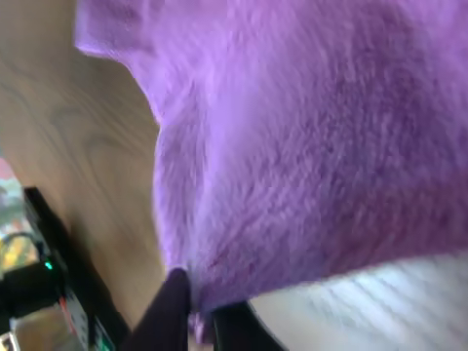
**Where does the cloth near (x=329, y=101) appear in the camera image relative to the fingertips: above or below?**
above

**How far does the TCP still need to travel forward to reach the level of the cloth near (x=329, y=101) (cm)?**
4.5 cm

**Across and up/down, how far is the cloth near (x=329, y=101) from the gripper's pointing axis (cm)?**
right by 5.0 cm / up by 4.7 cm

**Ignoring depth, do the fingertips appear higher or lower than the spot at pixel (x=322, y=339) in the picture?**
higher

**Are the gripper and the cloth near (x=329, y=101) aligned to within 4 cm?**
no

